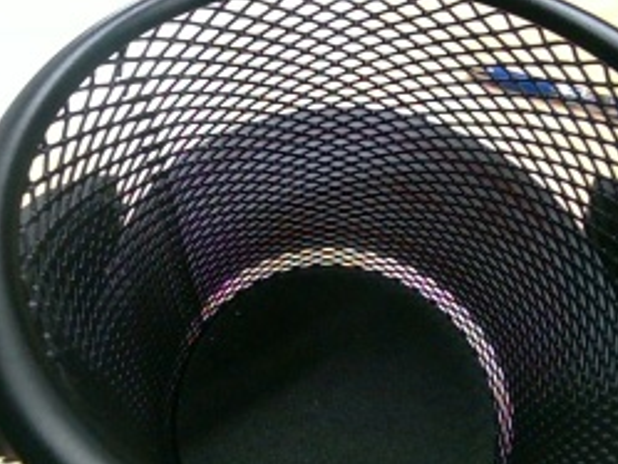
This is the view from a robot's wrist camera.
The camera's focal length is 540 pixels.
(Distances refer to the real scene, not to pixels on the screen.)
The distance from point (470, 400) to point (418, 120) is 2.6 inches.
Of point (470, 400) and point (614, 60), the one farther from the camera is point (470, 400).
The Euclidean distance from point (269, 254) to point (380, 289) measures 1.2 inches.
